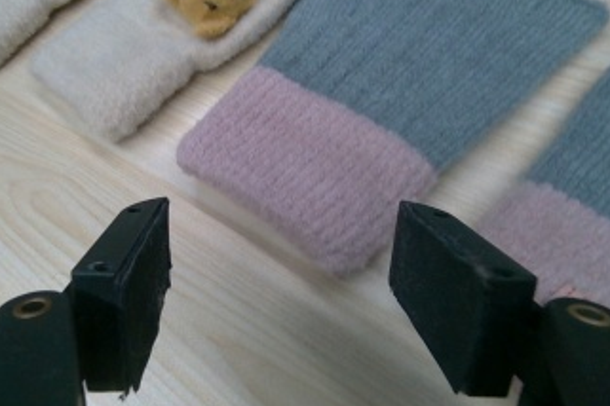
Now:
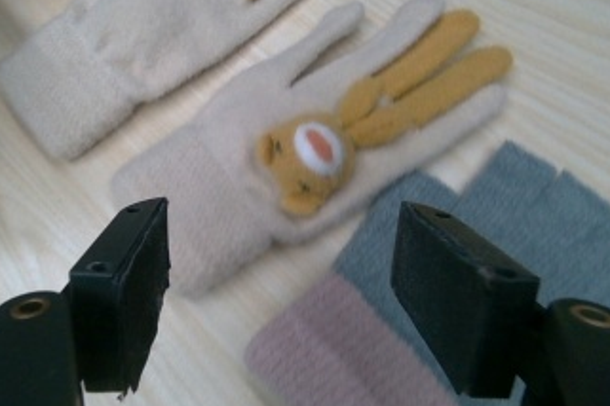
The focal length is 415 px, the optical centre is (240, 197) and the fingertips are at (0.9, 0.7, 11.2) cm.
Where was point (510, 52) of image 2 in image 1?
out of view
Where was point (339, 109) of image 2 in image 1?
out of view
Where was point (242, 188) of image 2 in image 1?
[155, 34]
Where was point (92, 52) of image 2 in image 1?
out of view
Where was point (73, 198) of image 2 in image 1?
out of view
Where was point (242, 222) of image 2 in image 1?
[158, 53]
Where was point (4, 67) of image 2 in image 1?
out of view
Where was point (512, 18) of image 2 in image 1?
out of view
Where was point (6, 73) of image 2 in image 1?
out of view
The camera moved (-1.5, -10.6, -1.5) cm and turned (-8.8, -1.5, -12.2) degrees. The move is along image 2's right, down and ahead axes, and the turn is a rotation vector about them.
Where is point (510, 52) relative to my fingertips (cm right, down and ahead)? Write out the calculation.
Same point in image 1: out of view, so can't triangulate
Estimated depth: about 19.6 cm
Right of the camera: about 12.9 cm
Down from the camera: about -7.0 cm
From the fingertips = (right, down, depth) - fingertips = (12.9, -7.0, 19.6) - (0.9, 0.7, 11.2) = (12.0, -7.7, 8.4) cm
If I closed now, would that point be between the fingertips? no
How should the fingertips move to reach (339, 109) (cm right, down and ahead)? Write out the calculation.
Same point in image 1: out of view, so can't triangulate
Estimated depth: about 19.8 cm
Right of the camera = (x - centre x) * depth / focal length = (339 - 240) * 19.8 / 415 = 4.7 cm
Down from the camera = (y - centre y) * depth / focal length = (109 - 197) * 19.8 / 415 = -4.2 cm
From the fingertips = (right, down, depth) - fingertips = (4.7, -4.2, 19.8) - (0.9, 0.7, 11.2) = (3.8, -4.9, 8.6) cm
If I closed now, would that point be between the fingertips? no
